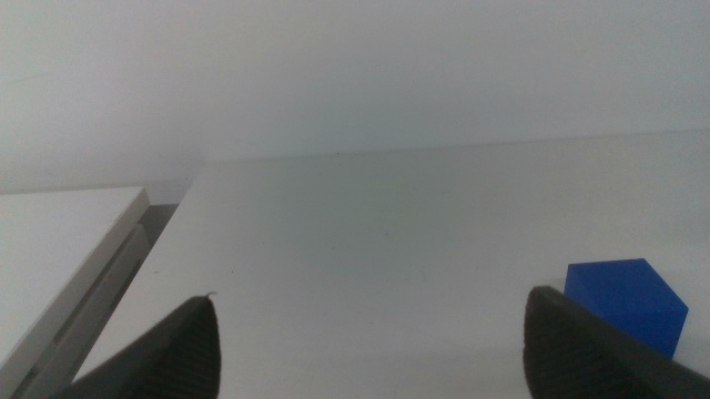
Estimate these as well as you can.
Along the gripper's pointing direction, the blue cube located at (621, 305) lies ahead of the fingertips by 14 centimeters.
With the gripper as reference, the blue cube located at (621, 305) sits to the right.
